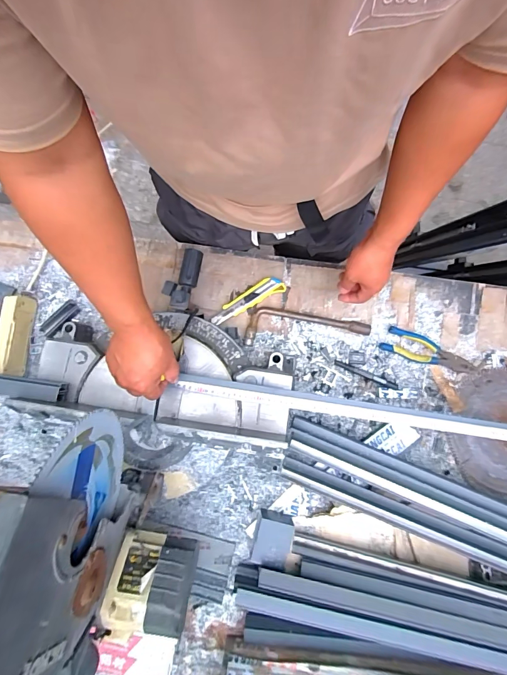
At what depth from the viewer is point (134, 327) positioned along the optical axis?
19.25 inches

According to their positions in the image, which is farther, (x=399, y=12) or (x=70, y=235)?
(x=70, y=235)

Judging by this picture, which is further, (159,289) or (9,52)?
(159,289)

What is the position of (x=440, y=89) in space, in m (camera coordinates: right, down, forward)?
(0.201, -0.267, 0.337)

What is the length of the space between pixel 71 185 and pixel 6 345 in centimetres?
49.7

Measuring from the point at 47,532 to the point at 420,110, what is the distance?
566 millimetres

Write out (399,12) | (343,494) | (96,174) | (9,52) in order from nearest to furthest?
(399,12)
(9,52)
(96,174)
(343,494)

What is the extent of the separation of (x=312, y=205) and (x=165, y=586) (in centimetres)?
56.0

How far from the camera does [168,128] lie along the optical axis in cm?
29.5

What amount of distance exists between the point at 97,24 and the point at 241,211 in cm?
38.0

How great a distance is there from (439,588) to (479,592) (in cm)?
6.6

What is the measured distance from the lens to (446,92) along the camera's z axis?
0.335 meters

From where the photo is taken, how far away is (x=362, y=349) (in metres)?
0.731

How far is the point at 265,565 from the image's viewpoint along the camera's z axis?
0.679 meters

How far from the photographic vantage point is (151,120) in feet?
0.933

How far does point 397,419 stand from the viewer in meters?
0.618

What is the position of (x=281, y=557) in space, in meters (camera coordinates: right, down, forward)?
(0.051, 0.386, 0.683)

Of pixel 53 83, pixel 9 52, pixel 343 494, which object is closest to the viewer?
pixel 9 52

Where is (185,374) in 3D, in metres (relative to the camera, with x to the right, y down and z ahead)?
(-0.120, 0.059, 0.641)

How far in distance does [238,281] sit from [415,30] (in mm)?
567

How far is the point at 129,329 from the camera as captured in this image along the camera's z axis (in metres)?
0.497

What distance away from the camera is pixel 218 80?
0.807ft

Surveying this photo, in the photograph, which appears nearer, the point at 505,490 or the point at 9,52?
the point at 9,52
